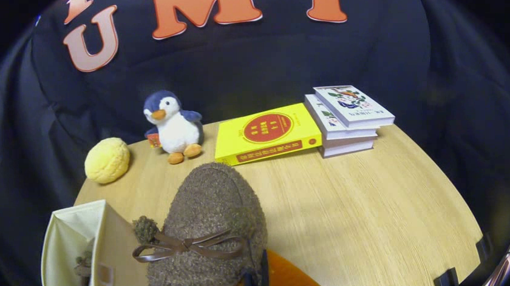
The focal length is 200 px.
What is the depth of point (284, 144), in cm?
46.6
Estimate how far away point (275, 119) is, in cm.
53.8
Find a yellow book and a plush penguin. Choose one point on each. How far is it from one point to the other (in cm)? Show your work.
Yellow book: at (274, 132), depth ≈ 49.6 cm
Plush penguin: at (177, 128), depth ≈ 51.0 cm
Offset across the image ≈ 26.7 cm
Depth offset = 51.0 − 49.6 = 1.4 cm
Straight-line distance = √(offset across the image² + depth offset²) = √(26.7² + 1.4²) = 26.7 cm
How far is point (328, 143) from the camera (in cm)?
46.0
